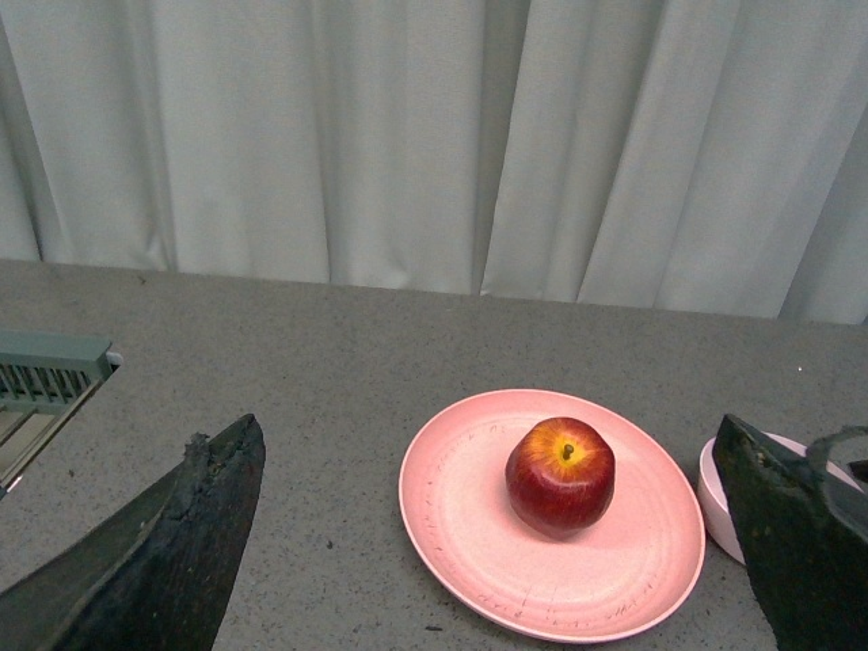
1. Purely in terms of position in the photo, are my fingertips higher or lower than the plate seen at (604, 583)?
Higher.
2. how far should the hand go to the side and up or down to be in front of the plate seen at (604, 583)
11.0 cm right, 27.4 cm down.
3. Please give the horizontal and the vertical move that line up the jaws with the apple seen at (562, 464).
8.0 cm right, 19.9 cm down.
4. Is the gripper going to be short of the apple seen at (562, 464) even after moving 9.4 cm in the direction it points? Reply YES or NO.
YES.
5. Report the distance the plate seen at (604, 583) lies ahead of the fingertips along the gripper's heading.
Around 16.0 cm.
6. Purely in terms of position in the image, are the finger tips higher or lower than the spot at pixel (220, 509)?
Higher.
